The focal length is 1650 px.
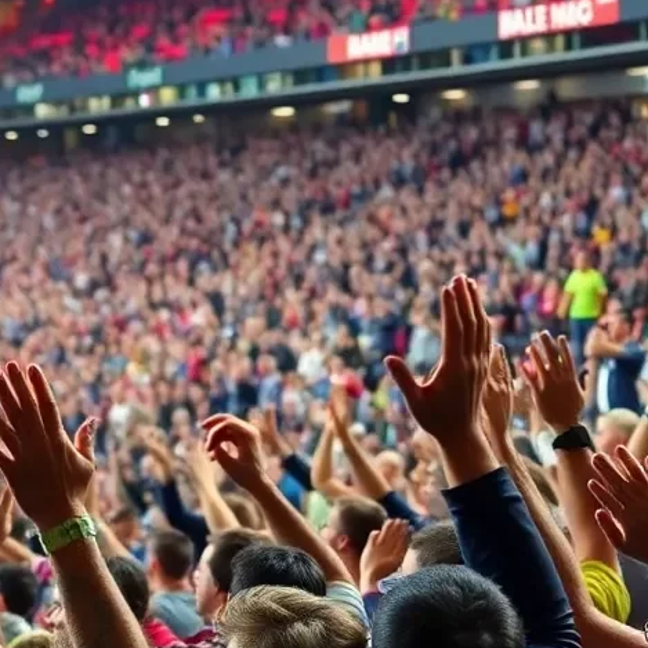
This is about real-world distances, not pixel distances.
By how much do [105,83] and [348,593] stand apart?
2975 cm

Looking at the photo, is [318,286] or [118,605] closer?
[118,605]

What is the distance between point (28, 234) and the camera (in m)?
31.8

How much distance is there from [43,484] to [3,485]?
848 mm

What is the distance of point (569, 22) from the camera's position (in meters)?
24.8

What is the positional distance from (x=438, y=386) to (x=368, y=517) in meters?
3.25

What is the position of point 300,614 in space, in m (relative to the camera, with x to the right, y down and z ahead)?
(-0.04, 0.47, 2.67)

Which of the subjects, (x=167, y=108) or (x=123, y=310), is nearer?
(x=123, y=310)

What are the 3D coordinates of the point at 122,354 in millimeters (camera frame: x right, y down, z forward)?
(-2895, 435, 23574)

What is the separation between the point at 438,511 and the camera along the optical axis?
896 centimetres

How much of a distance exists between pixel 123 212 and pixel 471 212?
358 inches

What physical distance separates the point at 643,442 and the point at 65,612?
15.1 ft

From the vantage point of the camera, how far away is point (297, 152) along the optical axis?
2991cm

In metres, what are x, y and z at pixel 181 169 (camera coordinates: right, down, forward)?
(-2.74, -2.97, 31.80)

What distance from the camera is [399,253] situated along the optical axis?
23640mm

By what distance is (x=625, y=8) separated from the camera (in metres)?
24.0

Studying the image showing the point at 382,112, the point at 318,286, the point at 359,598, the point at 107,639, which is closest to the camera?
the point at 107,639

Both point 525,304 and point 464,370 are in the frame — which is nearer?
point 464,370

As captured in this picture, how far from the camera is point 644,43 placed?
2400 centimetres

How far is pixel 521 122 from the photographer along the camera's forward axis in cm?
2677

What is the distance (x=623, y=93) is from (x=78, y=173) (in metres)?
12.5

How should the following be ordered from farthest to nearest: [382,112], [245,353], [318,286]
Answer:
[382,112]
[318,286]
[245,353]

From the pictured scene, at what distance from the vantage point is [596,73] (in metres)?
26.8
